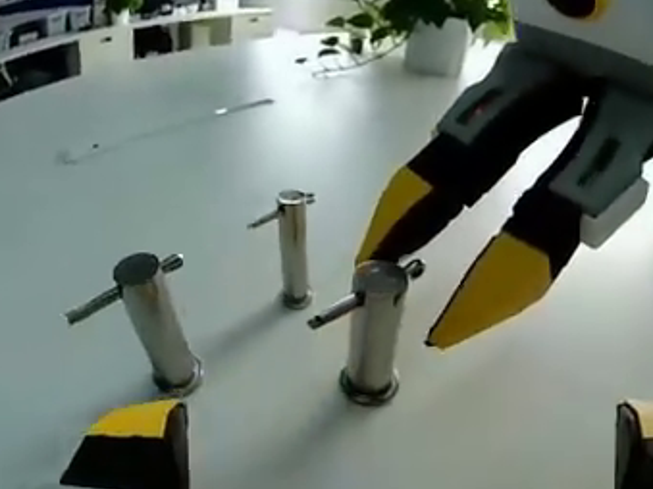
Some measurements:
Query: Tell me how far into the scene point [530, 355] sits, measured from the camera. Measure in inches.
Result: Point [530, 355] sits about 7.4 in away.
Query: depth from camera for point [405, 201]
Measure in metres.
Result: About 0.160 m from the camera.
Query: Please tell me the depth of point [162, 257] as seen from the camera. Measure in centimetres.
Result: Depth: 25.2 cm.
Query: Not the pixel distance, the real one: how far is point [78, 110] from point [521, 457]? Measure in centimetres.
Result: My estimate is 69.3 cm.
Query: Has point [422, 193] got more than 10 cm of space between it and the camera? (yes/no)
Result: Yes.
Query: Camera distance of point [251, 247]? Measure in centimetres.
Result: Roughly 26.3 cm.
